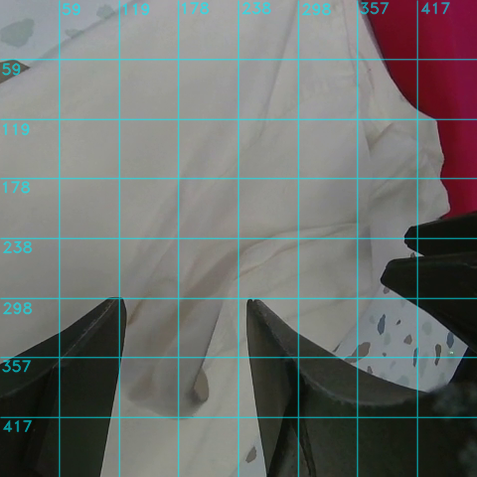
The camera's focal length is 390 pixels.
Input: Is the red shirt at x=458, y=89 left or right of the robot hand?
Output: Right
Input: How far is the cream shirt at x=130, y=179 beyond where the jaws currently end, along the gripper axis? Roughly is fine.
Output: Roughly 77 mm
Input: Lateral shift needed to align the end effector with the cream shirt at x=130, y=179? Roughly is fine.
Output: 30 mm left
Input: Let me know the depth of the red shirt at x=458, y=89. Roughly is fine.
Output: Roughly 278 mm
